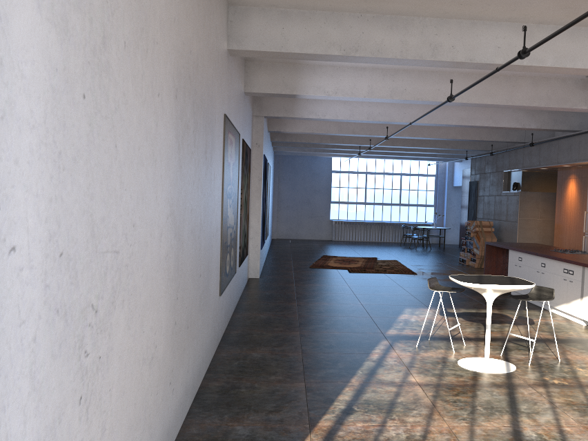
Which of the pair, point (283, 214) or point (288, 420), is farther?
point (283, 214)

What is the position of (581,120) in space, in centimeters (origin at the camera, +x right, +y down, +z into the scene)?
(633, -221, 1314)

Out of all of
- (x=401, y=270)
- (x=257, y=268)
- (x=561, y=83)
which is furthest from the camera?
(x=401, y=270)

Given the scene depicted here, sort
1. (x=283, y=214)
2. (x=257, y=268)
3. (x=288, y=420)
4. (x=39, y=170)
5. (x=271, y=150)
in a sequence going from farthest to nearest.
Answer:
(x=283, y=214) → (x=271, y=150) → (x=257, y=268) → (x=288, y=420) → (x=39, y=170)

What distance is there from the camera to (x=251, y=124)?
12.5 m

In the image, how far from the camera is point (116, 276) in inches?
108

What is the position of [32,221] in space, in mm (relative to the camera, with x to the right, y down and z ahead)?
(-758, 3, 1829)

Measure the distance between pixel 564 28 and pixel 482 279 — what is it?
105 inches

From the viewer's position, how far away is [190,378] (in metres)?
5.09

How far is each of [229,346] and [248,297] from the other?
3.50 meters

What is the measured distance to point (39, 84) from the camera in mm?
1859

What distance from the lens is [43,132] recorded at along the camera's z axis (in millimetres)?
1894

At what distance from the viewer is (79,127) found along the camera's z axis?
7.28ft

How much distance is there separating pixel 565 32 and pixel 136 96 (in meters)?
6.12

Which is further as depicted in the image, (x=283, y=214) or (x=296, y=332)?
(x=283, y=214)

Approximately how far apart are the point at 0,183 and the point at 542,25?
23.5 feet

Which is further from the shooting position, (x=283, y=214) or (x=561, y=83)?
(x=283, y=214)

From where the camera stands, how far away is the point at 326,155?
24561 millimetres

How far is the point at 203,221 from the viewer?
562 centimetres

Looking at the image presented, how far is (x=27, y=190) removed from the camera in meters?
1.79

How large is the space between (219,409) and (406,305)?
5821mm

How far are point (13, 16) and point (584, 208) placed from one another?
44.2 ft

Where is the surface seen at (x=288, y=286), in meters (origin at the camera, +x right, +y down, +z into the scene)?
(-0.11, 1.31, 12.11)
